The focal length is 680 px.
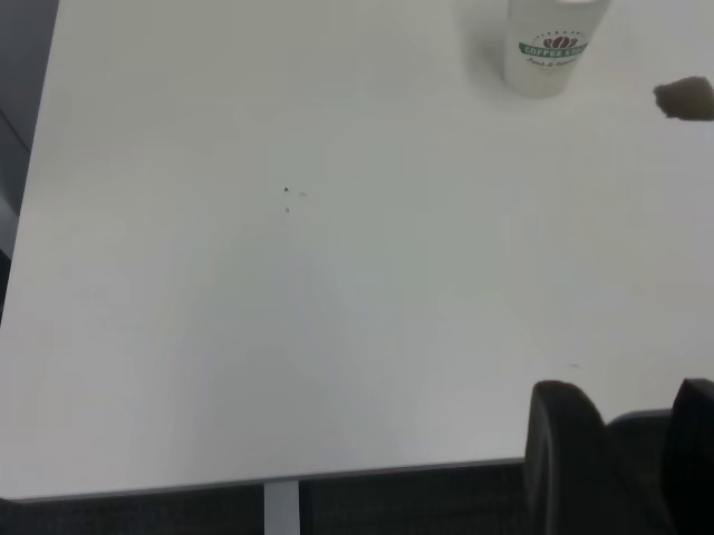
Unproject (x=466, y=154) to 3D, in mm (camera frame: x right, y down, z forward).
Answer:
(88, -105, 589)

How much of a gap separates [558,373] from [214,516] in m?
0.913

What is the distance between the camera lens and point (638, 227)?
554 millimetres

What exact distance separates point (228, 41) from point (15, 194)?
274mm

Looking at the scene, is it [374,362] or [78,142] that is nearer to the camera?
[374,362]

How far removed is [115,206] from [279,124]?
0.156 meters

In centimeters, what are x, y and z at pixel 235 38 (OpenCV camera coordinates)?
(-12.1, -22.4, 64.9)

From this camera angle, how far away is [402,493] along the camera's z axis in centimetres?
123.3

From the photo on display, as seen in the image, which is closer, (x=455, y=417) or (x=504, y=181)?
(x=455, y=417)

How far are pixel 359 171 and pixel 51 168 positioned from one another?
10.33 inches

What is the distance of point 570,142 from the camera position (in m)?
0.592

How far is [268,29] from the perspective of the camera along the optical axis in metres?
0.653

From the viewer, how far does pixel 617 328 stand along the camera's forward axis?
0.518 meters

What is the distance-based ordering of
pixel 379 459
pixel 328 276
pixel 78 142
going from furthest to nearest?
pixel 78 142 > pixel 328 276 > pixel 379 459

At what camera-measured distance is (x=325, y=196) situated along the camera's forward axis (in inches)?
22.53

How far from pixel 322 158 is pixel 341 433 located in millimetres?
238

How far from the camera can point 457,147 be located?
1.941 feet

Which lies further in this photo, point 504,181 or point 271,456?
point 504,181

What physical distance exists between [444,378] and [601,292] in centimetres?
14.2

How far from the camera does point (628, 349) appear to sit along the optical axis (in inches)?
20.08

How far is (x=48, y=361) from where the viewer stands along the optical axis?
51.3 centimetres

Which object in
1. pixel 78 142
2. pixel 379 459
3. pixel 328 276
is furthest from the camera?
pixel 78 142

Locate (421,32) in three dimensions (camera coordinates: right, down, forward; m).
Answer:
(0.053, -0.230, 0.649)
